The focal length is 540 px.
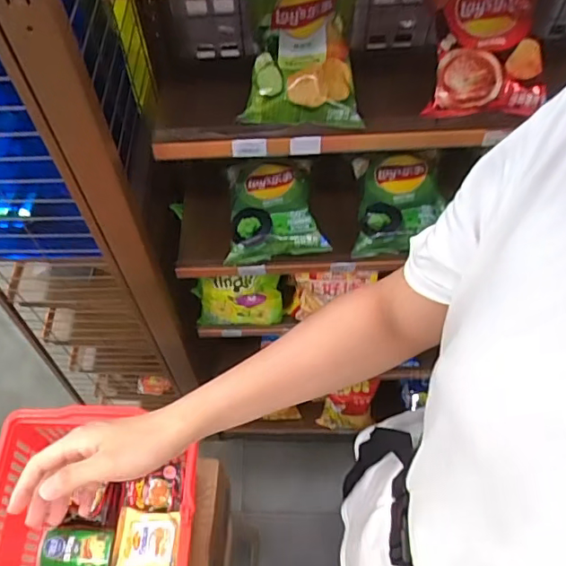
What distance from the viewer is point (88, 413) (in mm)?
781

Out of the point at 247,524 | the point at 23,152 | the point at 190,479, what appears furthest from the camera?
the point at 247,524

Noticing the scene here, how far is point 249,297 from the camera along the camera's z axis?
1022mm

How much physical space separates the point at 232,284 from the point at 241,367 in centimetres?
51.4

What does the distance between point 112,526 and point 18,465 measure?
0.177m

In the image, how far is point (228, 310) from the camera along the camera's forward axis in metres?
1.040

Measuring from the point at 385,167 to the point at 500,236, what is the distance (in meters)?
0.647

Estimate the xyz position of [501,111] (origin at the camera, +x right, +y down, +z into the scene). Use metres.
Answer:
(0.300, -0.235, 0.771)

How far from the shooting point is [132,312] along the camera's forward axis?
3.094 feet

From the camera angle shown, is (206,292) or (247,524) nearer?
(206,292)

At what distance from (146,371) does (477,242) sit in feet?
3.217

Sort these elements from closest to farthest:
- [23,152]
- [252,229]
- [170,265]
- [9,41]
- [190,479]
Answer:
[9,41]
[23,152]
[190,479]
[252,229]
[170,265]

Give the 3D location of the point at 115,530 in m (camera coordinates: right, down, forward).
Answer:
(-0.267, 0.394, 0.831)

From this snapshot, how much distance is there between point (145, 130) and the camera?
0.949 meters

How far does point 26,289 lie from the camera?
87.1 cm

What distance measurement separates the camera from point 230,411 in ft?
1.570

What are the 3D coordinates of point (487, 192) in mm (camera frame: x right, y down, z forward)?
(134, -59, 364)

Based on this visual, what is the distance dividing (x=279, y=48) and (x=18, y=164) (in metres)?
0.365

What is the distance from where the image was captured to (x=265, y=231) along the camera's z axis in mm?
862

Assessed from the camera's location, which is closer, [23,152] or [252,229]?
[23,152]

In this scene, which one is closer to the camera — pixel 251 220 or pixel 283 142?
pixel 283 142

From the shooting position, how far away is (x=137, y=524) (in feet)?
2.735

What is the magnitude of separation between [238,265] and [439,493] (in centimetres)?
56.7
